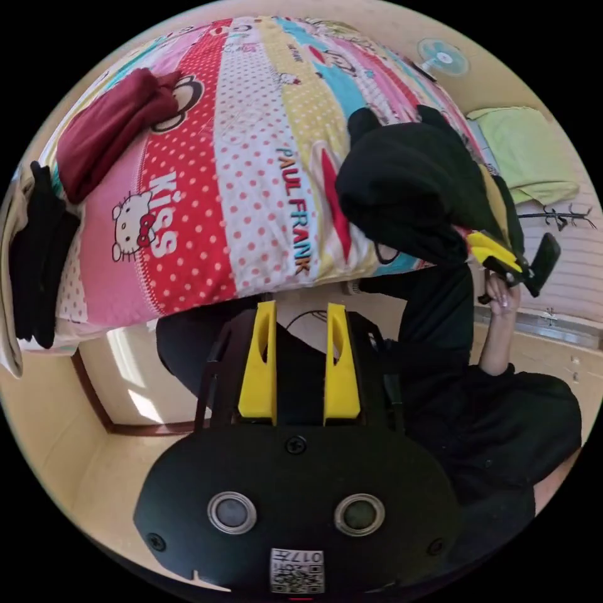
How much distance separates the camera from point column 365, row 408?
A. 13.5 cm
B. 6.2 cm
B. 6.2 cm
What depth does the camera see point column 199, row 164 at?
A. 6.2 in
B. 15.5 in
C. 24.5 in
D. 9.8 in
A. 6.2 in
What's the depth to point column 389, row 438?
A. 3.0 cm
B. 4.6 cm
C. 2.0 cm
B. 4.6 cm
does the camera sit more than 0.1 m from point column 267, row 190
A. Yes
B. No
A. Yes
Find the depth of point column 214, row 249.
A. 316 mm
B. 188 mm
B. 188 mm
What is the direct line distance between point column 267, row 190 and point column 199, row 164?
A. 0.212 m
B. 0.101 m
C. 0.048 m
B. 0.101 m
